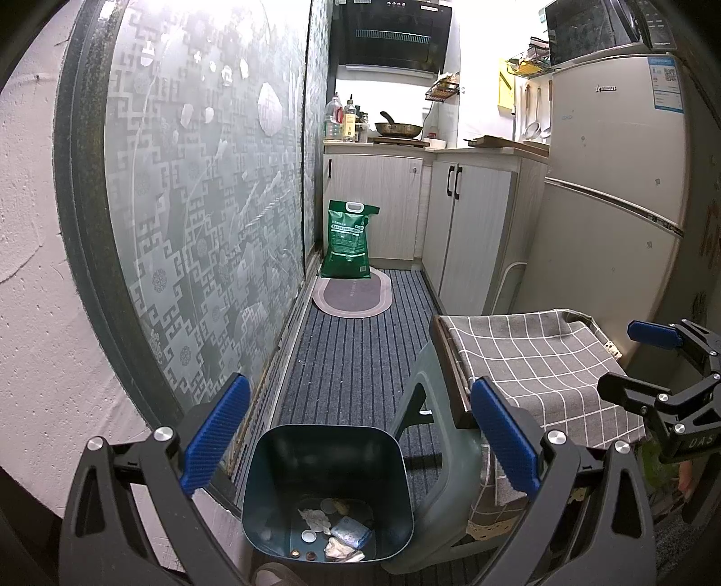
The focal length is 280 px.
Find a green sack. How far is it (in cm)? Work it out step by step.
Location: (346, 259)
Opposite edges: (346, 277), (354, 202)
Span in pixels = √((354 − 346)² + (277 − 202)²) = 75 px
True span ≈ 42.1 cm
Depth = focal length × true span / span in pixels = 280 × 42.1 / 75 = 157.2 cm
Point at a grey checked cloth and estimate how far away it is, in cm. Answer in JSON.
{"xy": [546, 361], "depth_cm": 30.8}
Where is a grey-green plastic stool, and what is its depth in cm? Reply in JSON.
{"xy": [441, 515], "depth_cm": 25.0}
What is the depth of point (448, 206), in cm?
112.9
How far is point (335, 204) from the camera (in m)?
1.45
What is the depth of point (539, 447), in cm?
6.1
